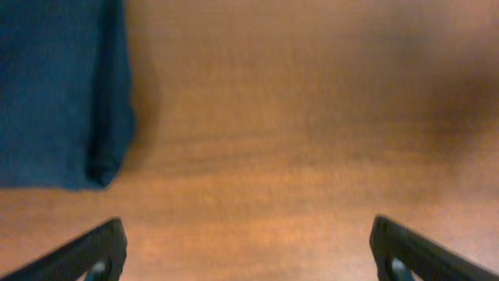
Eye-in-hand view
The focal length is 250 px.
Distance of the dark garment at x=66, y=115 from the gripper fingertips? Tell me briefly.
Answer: Measured from the fingertips, the dark garment at x=66, y=115 is 21 cm away.
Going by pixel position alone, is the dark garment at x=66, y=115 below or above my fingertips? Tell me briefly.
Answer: The dark garment at x=66, y=115 appears above the fingertips in the image.
